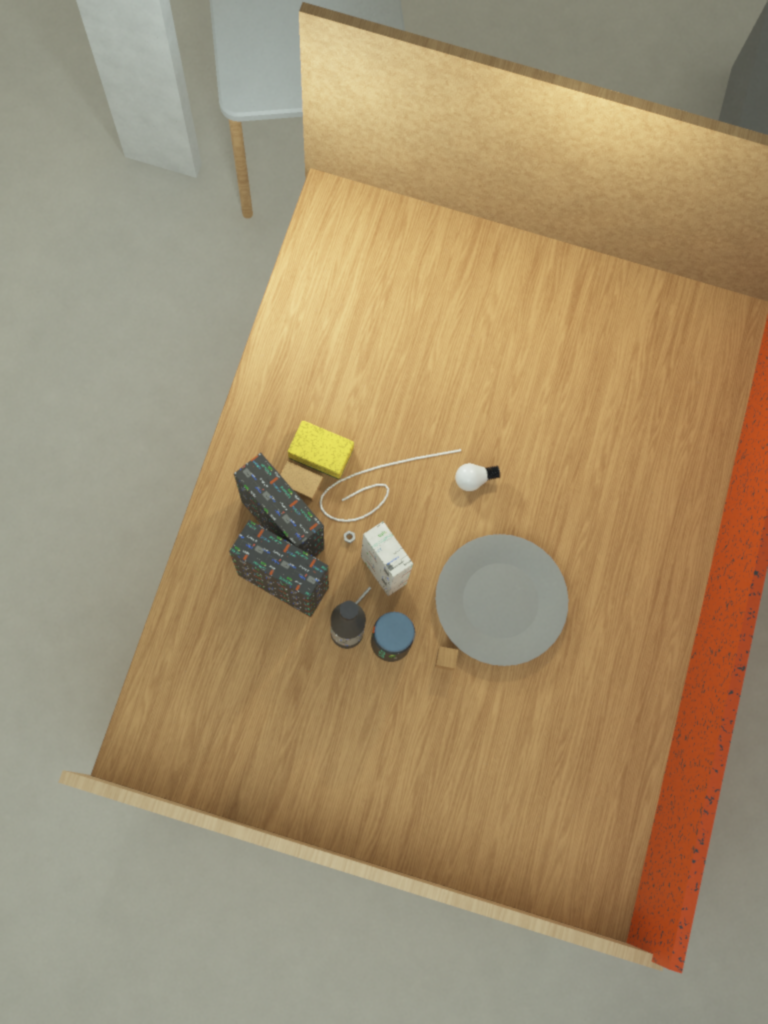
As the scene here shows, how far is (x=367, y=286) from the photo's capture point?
86.96 inches

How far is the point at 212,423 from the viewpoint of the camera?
2.80m

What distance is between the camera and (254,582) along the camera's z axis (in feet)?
6.61

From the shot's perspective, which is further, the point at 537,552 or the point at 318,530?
the point at 537,552

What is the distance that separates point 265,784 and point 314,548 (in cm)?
41.9

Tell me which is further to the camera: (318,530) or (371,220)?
(371,220)

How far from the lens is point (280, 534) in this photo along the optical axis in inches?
76.27

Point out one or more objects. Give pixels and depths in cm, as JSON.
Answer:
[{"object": "sponge", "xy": [320, 450], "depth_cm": 207.7}, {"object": "box", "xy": [280, 568], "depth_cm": 185.5}]

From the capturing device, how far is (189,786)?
1.95m

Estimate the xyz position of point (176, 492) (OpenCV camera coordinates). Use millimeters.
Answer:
(-508, -48, 2750)

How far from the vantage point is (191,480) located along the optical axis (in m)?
2.76

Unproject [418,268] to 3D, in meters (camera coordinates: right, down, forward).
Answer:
(0.068, -0.482, 2.224)

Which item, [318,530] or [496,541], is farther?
[496,541]

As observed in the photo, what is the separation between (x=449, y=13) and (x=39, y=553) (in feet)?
6.11

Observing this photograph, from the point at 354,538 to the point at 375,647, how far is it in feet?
0.73

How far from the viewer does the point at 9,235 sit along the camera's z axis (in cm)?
290.9

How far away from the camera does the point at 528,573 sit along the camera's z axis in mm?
2067

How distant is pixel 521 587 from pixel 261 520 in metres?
0.49
